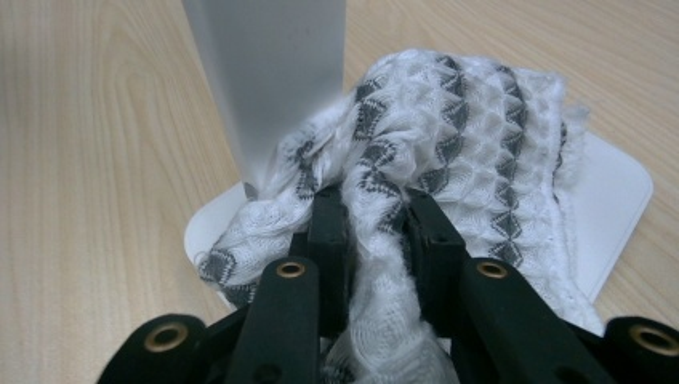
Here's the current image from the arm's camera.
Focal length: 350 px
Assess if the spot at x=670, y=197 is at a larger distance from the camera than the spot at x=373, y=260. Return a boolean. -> true
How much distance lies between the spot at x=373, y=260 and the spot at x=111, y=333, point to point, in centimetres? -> 10.1 cm
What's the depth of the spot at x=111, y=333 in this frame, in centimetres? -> 11.9 cm
